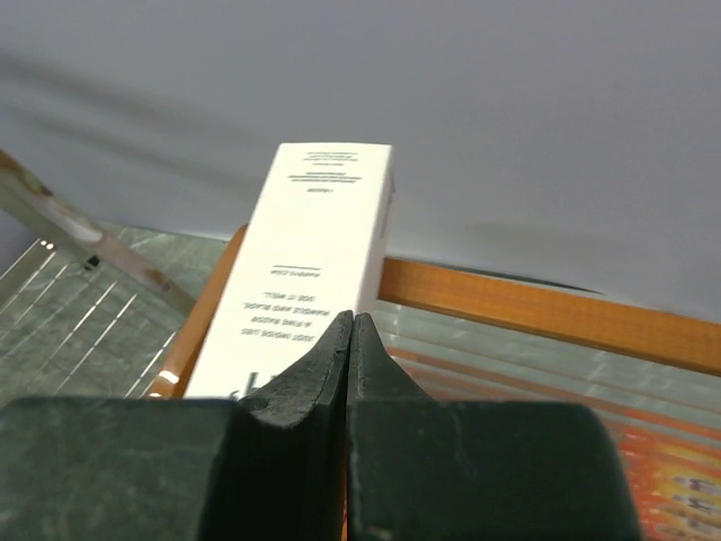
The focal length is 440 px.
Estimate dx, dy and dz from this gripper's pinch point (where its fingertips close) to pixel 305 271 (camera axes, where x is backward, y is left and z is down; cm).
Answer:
(-2.6, 2.0, -1.7)

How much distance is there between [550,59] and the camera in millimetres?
268

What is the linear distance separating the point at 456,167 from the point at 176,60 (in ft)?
0.80

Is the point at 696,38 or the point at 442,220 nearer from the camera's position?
the point at 696,38

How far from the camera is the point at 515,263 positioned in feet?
1.62

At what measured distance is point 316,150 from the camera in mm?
209

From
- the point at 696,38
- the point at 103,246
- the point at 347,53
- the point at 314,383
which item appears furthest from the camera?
the point at 103,246

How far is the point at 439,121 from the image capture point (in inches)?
13.30

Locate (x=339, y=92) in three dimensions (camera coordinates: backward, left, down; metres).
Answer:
(-0.339, 0.023, -0.134)

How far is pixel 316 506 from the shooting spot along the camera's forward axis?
6.6cm

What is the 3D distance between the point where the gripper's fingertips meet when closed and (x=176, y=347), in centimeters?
8.6

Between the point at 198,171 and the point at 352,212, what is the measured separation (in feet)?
1.20

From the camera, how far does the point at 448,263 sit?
1.762 ft

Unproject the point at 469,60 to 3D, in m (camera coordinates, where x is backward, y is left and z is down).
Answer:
(-0.284, -0.064, -0.134)

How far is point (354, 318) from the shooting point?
13.9 centimetres

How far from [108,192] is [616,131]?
59.2 cm

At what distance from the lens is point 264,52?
1.059ft

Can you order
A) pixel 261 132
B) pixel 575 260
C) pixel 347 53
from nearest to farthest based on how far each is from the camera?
1. pixel 347 53
2. pixel 261 132
3. pixel 575 260

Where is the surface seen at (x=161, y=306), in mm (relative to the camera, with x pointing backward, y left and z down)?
(-569, 268, 49)

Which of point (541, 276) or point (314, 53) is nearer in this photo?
point (314, 53)

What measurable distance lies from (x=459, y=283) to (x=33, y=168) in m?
0.63

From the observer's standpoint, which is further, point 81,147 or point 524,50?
point 81,147

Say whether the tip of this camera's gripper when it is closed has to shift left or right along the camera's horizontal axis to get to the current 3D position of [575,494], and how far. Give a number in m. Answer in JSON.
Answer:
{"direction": "right", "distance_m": 0.019}

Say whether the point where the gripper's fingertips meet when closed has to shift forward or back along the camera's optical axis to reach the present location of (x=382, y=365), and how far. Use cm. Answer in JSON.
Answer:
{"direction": "back", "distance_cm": 5.2}

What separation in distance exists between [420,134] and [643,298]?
31.6cm

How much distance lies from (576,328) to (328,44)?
24.3 centimetres

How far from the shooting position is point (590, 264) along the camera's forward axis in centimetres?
45.6
